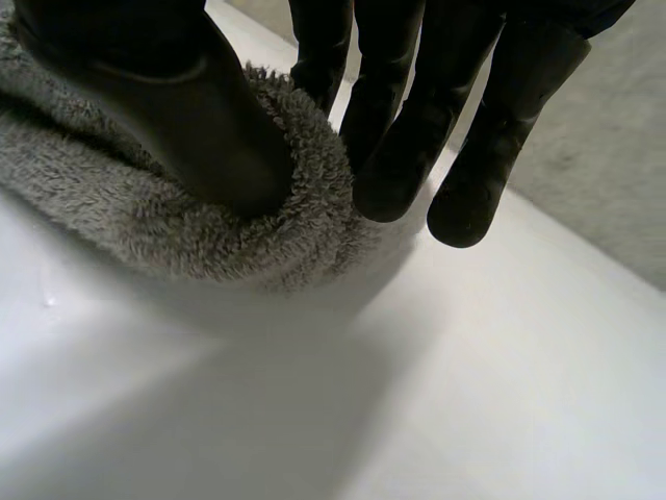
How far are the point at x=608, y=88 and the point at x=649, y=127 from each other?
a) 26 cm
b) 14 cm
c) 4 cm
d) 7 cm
d) 7 cm
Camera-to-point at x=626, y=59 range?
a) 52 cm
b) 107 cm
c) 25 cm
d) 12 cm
a) 52 cm
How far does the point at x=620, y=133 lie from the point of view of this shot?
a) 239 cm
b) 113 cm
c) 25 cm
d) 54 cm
d) 54 cm
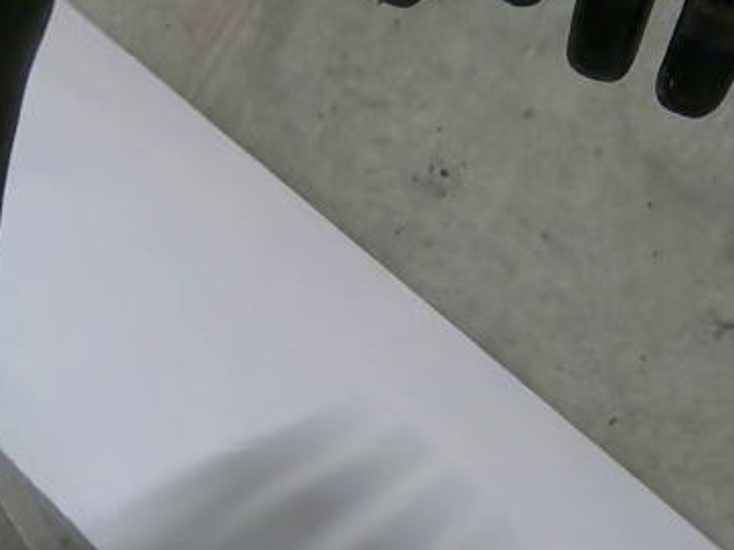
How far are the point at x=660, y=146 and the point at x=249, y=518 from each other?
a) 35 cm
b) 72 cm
a) 35 cm
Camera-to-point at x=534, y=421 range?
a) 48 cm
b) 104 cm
a) 48 cm
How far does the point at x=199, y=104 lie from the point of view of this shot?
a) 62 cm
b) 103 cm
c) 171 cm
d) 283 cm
a) 62 cm
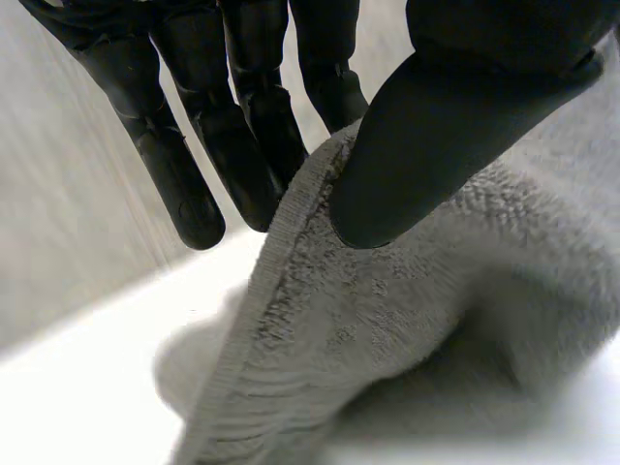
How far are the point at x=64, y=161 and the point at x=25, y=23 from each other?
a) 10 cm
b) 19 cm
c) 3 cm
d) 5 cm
b) 19 cm
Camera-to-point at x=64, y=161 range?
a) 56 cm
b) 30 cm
a) 56 cm
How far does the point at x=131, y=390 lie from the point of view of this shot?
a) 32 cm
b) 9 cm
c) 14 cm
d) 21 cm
a) 32 cm
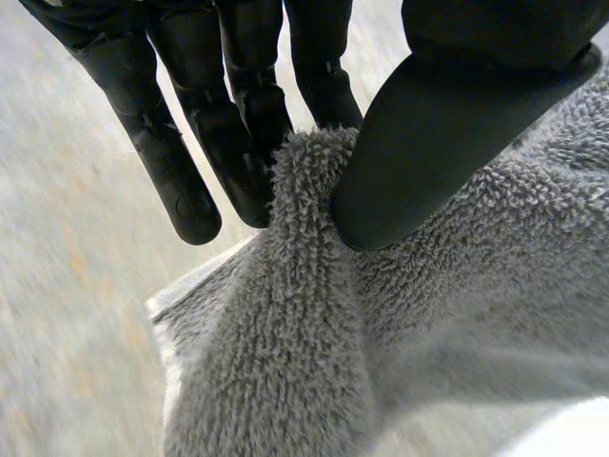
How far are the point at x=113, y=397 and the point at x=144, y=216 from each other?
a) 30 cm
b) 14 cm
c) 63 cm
a) 30 cm
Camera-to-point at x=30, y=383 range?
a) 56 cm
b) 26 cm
a) 56 cm
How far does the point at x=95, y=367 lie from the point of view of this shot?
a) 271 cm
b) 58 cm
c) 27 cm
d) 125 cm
b) 58 cm
